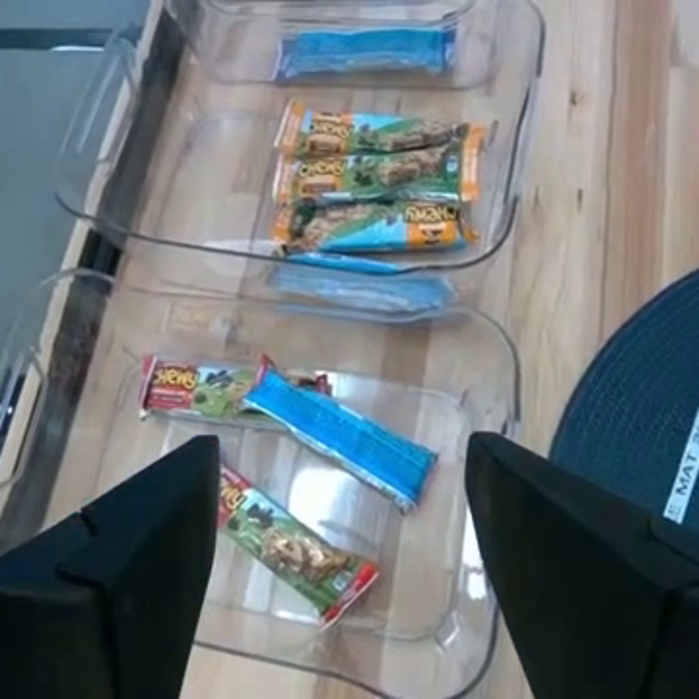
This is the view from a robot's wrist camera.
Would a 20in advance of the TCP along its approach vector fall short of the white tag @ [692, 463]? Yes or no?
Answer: no
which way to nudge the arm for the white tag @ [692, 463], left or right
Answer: right
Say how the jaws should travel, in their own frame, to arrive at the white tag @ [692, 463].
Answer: 8.2in to the right, 4.6in down, 8.1in forward
